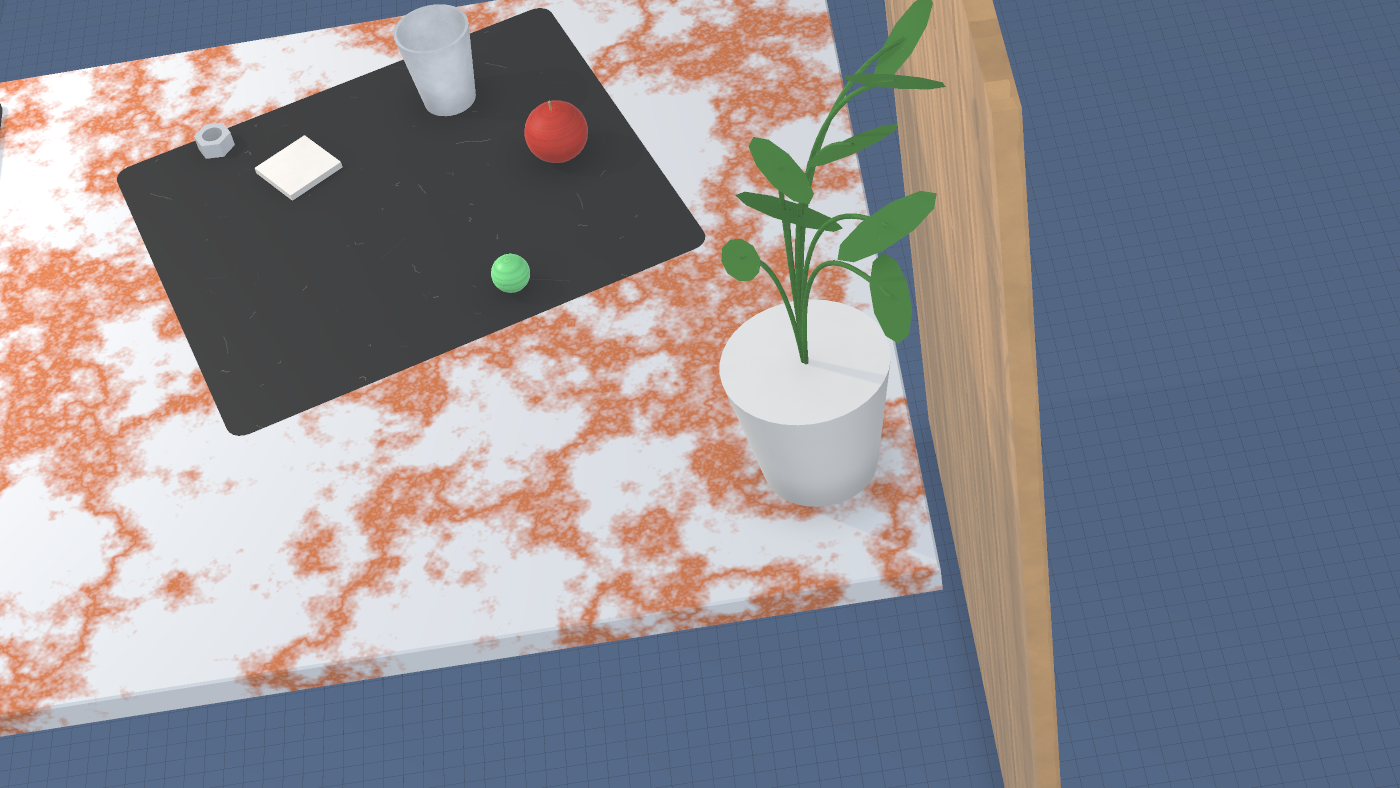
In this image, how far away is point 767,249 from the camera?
2.304 m

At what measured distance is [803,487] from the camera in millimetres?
2065

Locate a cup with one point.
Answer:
(438,57)

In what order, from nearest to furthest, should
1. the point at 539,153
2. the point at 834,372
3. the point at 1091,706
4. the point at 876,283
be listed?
the point at 876,283 → the point at 834,372 → the point at 539,153 → the point at 1091,706

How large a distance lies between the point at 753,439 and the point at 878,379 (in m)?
0.115

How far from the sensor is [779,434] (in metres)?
2.003

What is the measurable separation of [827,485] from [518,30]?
736 millimetres

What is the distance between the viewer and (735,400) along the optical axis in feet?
6.599

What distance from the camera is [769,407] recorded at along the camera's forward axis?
6.566 ft

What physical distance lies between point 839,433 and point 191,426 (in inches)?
24.26

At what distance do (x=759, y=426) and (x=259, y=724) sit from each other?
1.180m

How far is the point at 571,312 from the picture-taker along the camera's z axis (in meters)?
2.283

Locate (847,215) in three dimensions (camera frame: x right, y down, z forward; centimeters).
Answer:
(10.8, -13.1, 184.7)

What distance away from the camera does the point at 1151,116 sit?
347.8 centimetres

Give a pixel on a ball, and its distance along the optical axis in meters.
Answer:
[510,273], 2.285 meters

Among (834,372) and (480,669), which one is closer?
(834,372)

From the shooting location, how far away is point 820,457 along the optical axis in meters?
2.025

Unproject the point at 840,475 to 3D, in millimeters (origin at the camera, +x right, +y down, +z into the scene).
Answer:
(114, 66, 2054)

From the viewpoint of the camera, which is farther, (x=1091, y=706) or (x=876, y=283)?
(x=1091, y=706)
